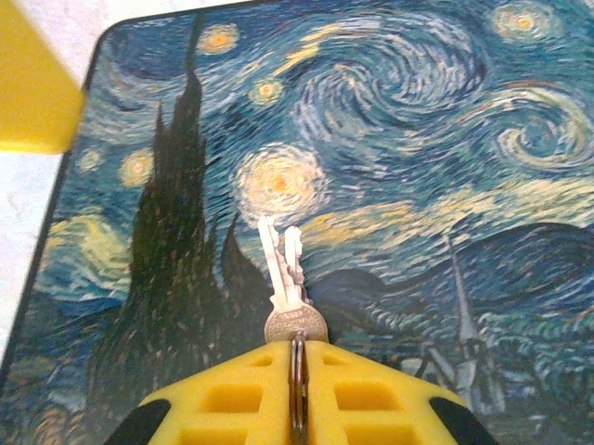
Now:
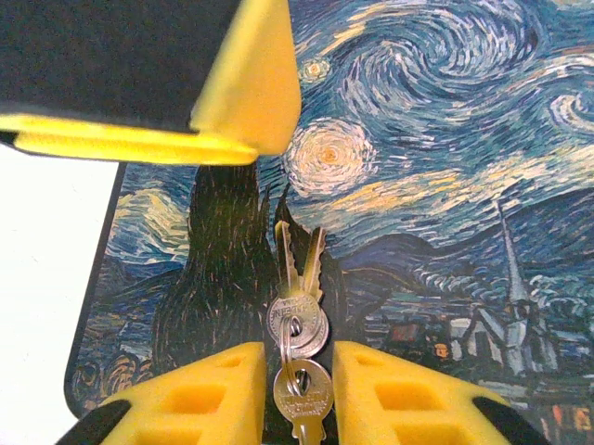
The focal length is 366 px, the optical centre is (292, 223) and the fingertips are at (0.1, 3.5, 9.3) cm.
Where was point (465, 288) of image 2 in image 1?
[416, 327]
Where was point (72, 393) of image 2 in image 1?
out of view
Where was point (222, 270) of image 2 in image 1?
[165, 306]
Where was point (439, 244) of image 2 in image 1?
[390, 280]
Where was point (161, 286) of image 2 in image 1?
[98, 326]
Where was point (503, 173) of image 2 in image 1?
[453, 207]
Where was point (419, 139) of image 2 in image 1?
[371, 169]
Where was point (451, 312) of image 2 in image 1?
[402, 353]
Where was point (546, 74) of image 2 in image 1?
[493, 107]
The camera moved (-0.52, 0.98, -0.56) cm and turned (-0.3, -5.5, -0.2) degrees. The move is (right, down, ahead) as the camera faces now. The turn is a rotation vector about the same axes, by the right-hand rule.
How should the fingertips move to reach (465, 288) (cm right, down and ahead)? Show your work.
Match in image 1: (416, 327)
Lens distortion: small
Corrected for the turn = (416, 327) rotated by (0.3, 5.5, 0.2) degrees = (456, 329)
Disparity in y = 329 - 288 = 41 px
Pixels from centre = 329 - 223 = 106 px
Depth = (focal length * move down - pixels from centre * move ahead) / disparity = (366 * 0.98 - 106 * (-0.56)) / 41 = (358.68 - (-59.36)) / 41 = 418.04 / 41 = 10.2 cm
Right of the camera = (x - centre x) * depth / focal length = (465 - 292) * 10.2 / 366 = 4.8 cm
Down from the camera = (y - centre y) * depth / focal length = (288 - 223) * 10.2 / 366 = 1.8 cm
Offset = (right, down, depth) - fingertips = (4.8, 1.8, 10.2) - (0.1, 3.5, 9.3) = (4.7, -1.7, 0.9) cm
Is that point where the fingertips would close? no
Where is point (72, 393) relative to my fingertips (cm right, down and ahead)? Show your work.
Match in image 1: out of view, so can't triangulate
Depth ≈ 11.8 cm
Right of the camera ≈ -7.2 cm
Down from the camera ≈ 5.6 cm
Offset = (right, down, depth) - fingertips = (-7.2, 5.6, 11.8) - (0.1, 3.5, 9.3) = (-7.3, 2.1, 2.5) cm
Is that point where the fingertips would close? no
